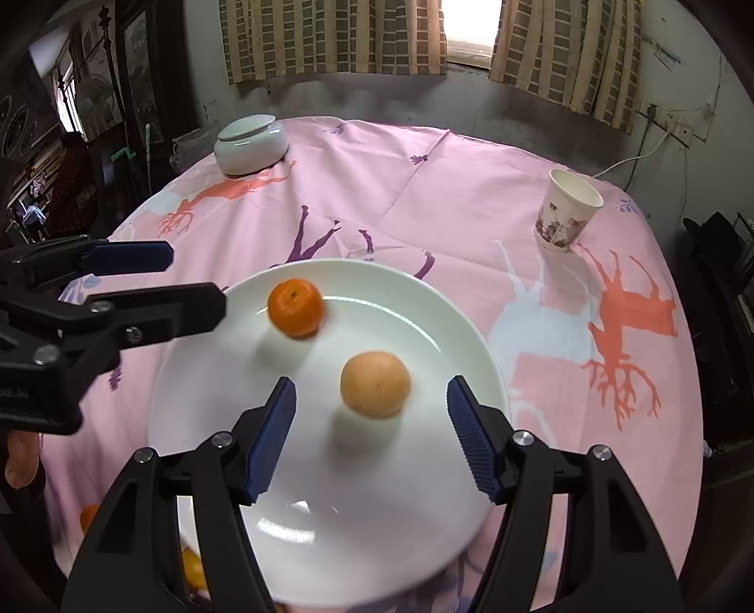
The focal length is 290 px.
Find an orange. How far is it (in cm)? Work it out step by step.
Position in the image: (296, 307)
Edge pixels: (269, 294), (323, 321)
Apparent size = √((323 − 269)² + (321 − 294)²) = 60 px
True size ≈ 4.7 cm
Distance from the camera = focal length × true size / apparent size = 290 × 4.7 / 60 = 22.7 cm
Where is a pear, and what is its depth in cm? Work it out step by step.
Position in the image: (375, 385)
Edge pixels: (340, 374), (409, 393)
Apparent size = √((409 − 340)² + (393 − 374)²) = 72 px
True size ≈ 4.7 cm
Distance from the camera = focal length × true size / apparent size = 290 × 4.7 / 72 = 18.9 cm
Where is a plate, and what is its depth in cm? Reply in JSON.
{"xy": [424, 518], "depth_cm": 14.4}
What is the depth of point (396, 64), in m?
0.661
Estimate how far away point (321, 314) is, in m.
0.226
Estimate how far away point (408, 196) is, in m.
0.358
